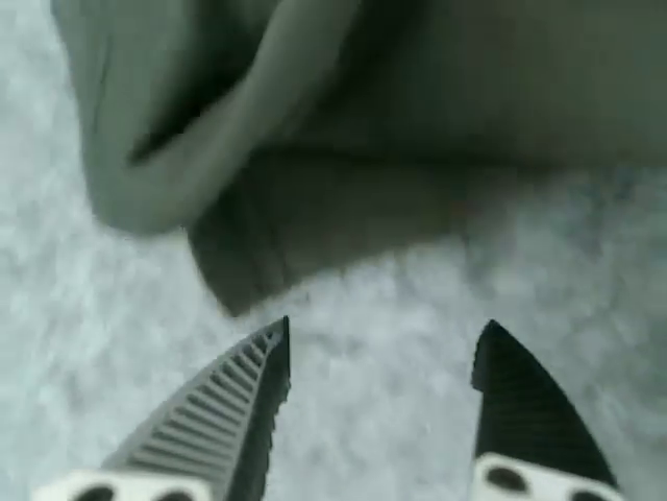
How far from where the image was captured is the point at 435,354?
159 mm

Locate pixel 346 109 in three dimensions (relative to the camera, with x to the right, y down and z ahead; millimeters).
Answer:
(7, -42, 144)

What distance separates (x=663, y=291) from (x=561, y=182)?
52mm

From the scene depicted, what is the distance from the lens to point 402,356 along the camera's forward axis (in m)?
0.158

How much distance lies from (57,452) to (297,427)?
0.099m

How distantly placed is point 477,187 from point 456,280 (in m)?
0.031

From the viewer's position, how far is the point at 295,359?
158 mm

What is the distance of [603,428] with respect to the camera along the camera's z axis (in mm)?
170

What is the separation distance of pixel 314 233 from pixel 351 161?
1.04 inches

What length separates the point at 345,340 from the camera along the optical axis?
0.158m

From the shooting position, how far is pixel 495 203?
0.492 feet

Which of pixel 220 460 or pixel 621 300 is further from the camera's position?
pixel 621 300

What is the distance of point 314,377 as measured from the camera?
0.158 metres

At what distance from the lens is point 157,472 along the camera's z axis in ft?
0.254

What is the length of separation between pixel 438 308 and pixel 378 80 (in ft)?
0.245

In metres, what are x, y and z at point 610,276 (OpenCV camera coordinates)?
(0.094, 0.009, 0.155)

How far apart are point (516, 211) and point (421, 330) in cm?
4.9

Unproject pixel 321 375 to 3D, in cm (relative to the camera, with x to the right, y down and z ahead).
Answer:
(0.0, 4.3, 15.8)

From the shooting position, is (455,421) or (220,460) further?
(455,421)

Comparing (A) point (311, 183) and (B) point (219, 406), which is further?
(A) point (311, 183)

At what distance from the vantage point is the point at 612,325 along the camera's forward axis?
0.160 meters
